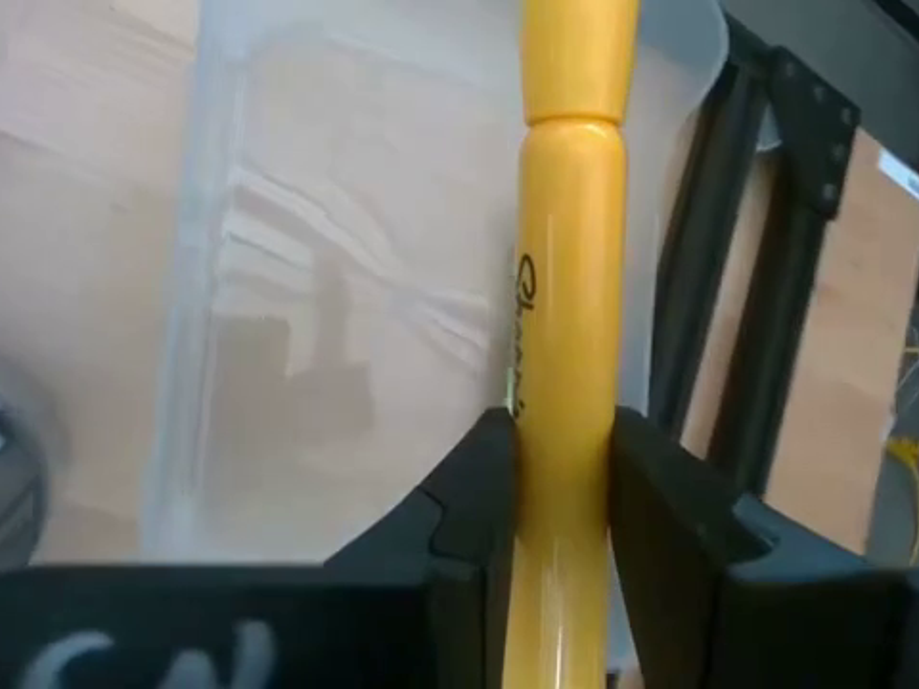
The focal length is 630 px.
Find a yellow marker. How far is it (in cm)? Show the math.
Location: (567, 288)
Edge pixels: (517, 342), (617, 345)
Size in pixels = √((617 - 517)² + (345 - 342)²) = 100 px
Real size ≈ 1.5 cm
Distance from the camera = focal length × real size / size in pixels = 630 × 1.5 / 100 = 9.4 cm
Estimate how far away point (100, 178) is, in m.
0.18
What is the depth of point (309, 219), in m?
0.21
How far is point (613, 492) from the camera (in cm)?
9.8
